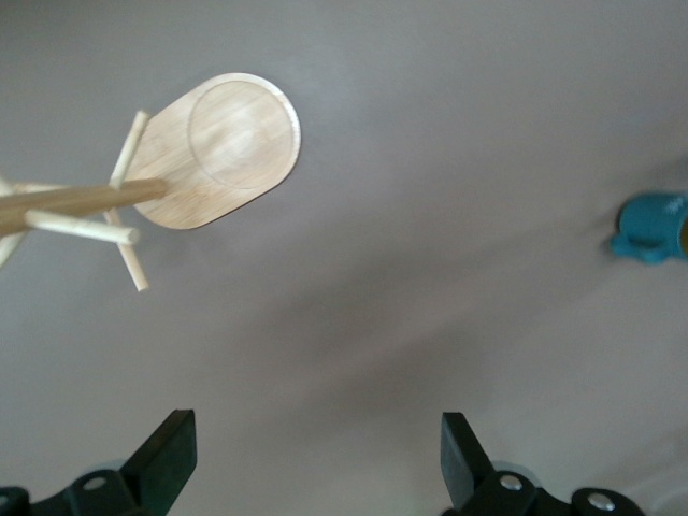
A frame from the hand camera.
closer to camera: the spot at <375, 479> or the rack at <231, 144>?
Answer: The rack at <231, 144>.
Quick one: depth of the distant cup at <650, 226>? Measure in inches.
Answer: 19 in.
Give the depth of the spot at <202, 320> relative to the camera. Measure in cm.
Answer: 53 cm.
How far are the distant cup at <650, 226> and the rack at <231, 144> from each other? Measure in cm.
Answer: 49 cm.
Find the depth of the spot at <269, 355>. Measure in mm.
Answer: 548 mm.
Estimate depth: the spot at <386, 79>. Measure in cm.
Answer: 47 cm.
